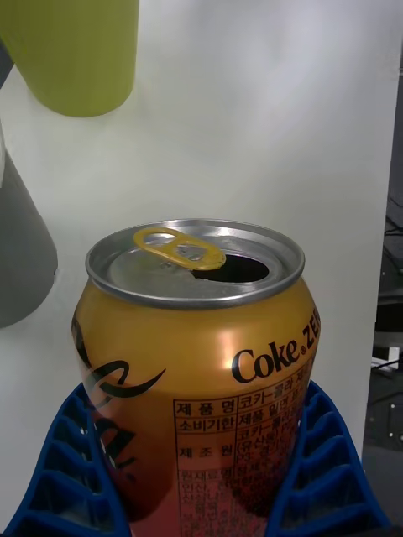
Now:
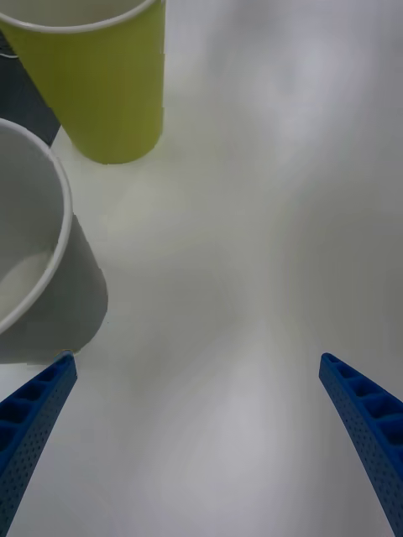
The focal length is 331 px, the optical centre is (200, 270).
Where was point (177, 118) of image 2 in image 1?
[151, 74]
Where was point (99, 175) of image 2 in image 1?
[57, 129]
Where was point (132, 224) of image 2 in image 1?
[90, 188]
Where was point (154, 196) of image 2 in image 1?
[118, 160]
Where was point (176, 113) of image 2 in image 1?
[151, 68]
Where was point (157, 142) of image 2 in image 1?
[126, 98]
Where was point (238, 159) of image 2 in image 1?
[213, 130]
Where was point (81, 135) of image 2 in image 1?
[37, 78]
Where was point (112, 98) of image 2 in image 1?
[74, 39]
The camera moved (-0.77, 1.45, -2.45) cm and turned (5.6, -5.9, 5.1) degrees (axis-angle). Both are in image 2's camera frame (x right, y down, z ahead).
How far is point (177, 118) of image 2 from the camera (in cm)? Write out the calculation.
In image 1: (151, 74)
Lens distortion: small
Without the rotation = (151, 74) rotated by (-5.6, 5.9, -5.1) degrees = (172, 121)
Parallax in x = 172 - 177 = -5 px, too small to triangulate
Depth ≈ 57.8 cm
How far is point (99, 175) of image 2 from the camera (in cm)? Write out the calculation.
In image 1: (57, 129)
Lens distortion: small
Without the rotation = (57, 129) rotated by (-5.6, 5.9, -5.1) degrees = (90, 181)
Parallax in x = 90 - 99 = -9 px, too small to triangulate
Depth ≈ 53.1 cm
